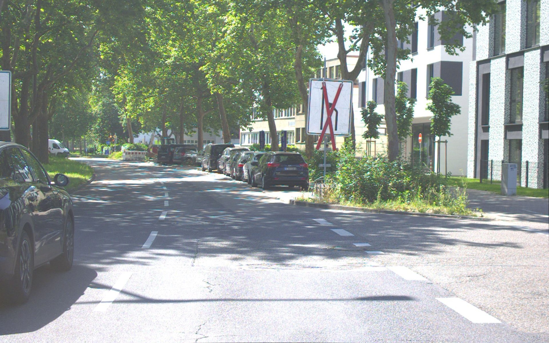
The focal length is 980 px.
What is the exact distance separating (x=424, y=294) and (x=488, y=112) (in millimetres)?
43534

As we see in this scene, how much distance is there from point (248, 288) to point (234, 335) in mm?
2905

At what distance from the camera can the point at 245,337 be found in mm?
8094

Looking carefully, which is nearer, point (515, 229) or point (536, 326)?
point (536, 326)

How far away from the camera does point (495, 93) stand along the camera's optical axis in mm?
52718

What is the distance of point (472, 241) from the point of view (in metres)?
16.8

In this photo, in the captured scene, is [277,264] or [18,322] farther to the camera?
[277,264]

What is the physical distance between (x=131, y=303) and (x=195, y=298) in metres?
0.74

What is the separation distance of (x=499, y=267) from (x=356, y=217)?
956 cm

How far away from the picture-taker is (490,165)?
43.6 meters

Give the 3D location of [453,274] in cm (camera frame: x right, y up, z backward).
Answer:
(230, -134, -1247)

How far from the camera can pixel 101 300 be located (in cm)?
996

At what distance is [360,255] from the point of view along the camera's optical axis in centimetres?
1442

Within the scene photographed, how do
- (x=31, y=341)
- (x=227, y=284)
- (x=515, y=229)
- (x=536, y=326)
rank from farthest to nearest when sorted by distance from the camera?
(x=515, y=229), (x=227, y=284), (x=536, y=326), (x=31, y=341)

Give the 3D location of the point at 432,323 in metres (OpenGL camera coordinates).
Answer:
(1.44, -1.40, -8.83)

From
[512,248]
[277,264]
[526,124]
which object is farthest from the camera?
[526,124]

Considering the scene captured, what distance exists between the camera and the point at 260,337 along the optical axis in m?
8.10

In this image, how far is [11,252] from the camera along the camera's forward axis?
8.89 metres

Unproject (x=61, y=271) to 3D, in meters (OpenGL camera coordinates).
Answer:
(-2.47, -1.20, -11.49)

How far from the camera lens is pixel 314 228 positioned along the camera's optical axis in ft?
62.2

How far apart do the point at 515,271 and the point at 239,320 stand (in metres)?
5.27

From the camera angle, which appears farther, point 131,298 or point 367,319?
point 131,298

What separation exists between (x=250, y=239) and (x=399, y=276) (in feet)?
16.6
